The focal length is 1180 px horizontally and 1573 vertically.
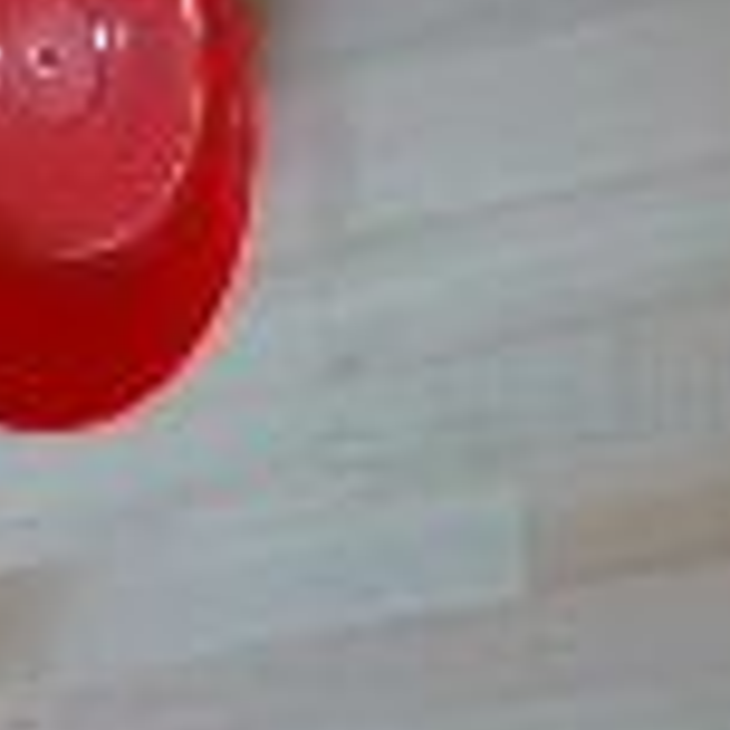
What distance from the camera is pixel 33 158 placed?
1.170 ft

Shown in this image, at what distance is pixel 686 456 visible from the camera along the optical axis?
1.309ft

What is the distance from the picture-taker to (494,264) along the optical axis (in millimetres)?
373

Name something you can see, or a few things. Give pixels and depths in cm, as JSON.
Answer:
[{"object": "bowl", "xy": [33, 100], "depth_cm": 35.2}]

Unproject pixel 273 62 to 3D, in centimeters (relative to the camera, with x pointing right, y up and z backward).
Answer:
(-2.7, 6.7, -35.1)

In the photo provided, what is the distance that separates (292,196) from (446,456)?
84 millimetres

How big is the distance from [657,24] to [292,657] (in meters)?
0.197

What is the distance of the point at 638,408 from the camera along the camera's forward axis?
39.2cm

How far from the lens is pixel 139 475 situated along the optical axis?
0.390 m

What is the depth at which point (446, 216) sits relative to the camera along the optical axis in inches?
14.46

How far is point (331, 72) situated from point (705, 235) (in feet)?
0.398

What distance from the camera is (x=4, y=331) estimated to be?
35.4cm

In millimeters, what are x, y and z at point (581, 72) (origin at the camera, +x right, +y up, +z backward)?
(63, 65, -357)

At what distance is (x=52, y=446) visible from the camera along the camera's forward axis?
15.20 inches

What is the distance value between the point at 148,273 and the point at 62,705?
135 millimetres
